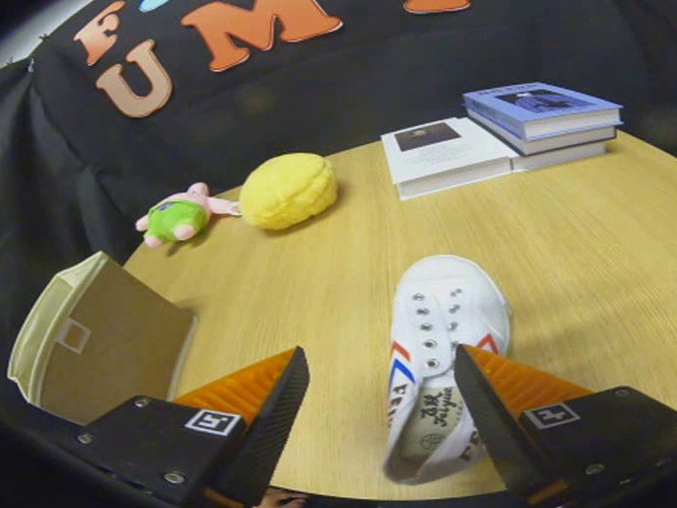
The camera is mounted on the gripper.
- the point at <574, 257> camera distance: 8.4 in.
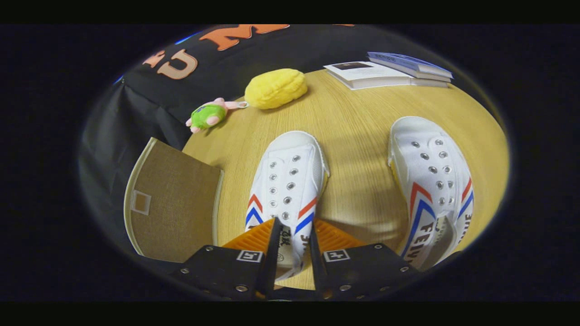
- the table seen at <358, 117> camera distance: 7.6 in.
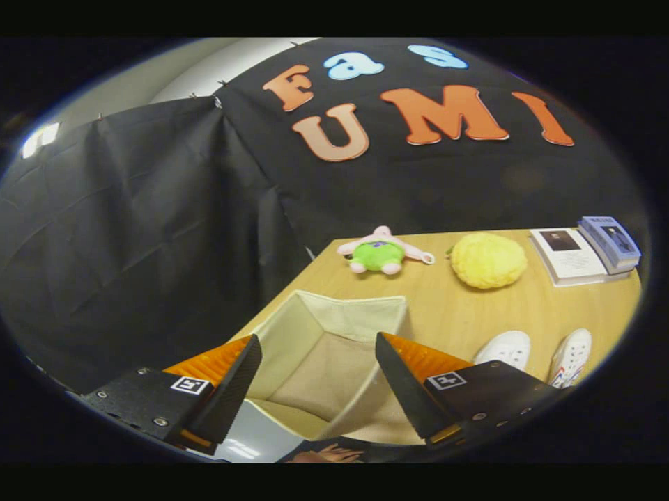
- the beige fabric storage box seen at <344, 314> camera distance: 12.9 in.
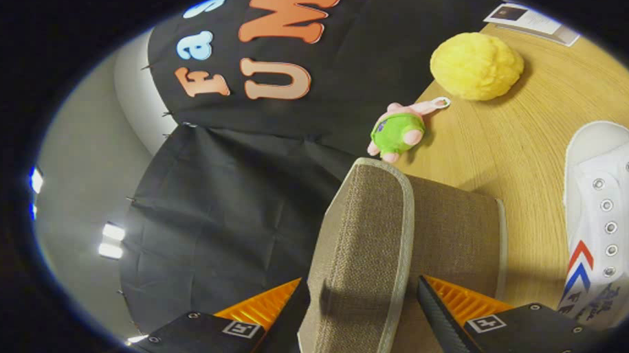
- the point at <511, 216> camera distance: 6.0 in.
